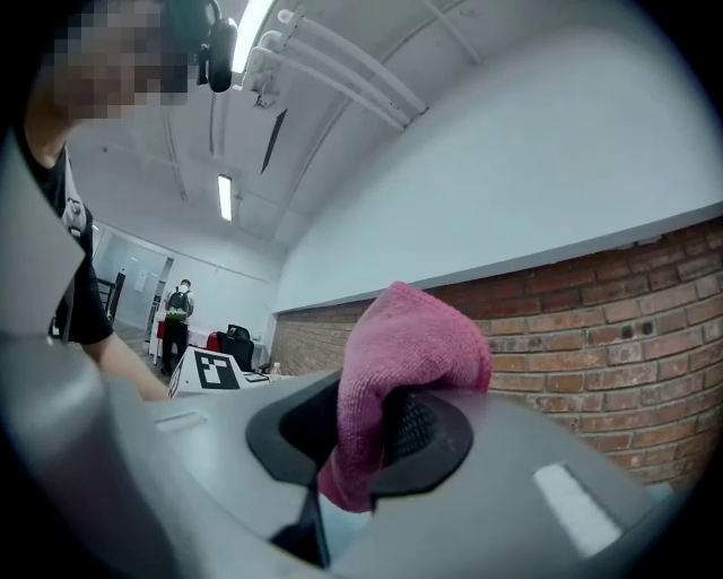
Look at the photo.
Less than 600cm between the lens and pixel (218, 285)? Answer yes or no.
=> yes
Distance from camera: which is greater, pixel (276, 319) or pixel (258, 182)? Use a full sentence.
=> In terms of distance to the camera, between pixel (276, 319) and pixel (258, 182) the larger belongs to pixel (276, 319).
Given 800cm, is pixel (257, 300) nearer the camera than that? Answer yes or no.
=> yes
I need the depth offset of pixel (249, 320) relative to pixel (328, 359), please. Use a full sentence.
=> Along the optical axis, pixel (249, 320) is offset behind pixel (328, 359) by 209cm.
